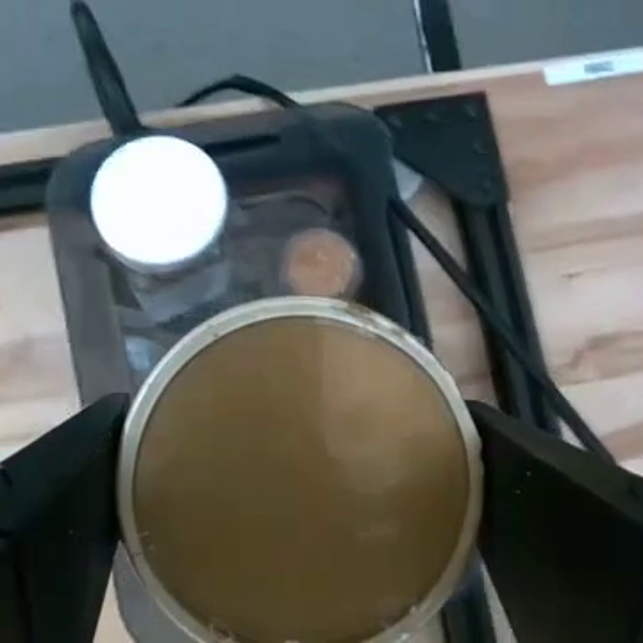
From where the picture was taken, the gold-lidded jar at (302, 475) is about 95mm away.
